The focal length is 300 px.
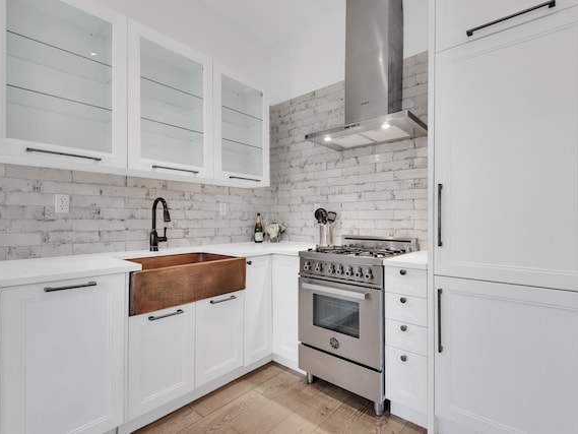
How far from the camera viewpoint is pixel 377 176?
2512 mm

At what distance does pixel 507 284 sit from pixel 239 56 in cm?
287

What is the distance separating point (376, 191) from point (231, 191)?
4.42 ft

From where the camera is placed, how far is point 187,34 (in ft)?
8.21

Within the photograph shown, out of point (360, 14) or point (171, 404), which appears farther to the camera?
point (360, 14)

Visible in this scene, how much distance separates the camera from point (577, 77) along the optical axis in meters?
1.20

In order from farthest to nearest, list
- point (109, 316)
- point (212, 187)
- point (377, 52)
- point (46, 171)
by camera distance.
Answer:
point (212, 187), point (377, 52), point (46, 171), point (109, 316)

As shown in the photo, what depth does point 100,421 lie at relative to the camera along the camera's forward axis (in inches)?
58.6

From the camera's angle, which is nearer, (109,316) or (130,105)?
(109,316)

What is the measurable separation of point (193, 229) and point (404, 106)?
6.52 ft

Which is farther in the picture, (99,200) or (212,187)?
(212,187)

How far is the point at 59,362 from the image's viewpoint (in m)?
1.36

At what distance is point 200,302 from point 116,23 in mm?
1755

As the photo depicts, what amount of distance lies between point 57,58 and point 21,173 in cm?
68

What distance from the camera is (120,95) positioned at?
1822 millimetres

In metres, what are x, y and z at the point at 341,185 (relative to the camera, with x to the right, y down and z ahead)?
(0.48, -0.29, 2.74)

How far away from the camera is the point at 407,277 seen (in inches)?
68.0

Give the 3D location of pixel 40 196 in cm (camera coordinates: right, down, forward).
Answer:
(-148, -12, 179)

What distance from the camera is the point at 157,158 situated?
204 centimetres

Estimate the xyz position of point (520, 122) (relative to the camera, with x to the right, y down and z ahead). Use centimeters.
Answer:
(101, -41, 132)

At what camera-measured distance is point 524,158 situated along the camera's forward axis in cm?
131

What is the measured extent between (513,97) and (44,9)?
93.3 inches

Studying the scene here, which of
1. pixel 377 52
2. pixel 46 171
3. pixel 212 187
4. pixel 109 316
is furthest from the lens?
pixel 212 187
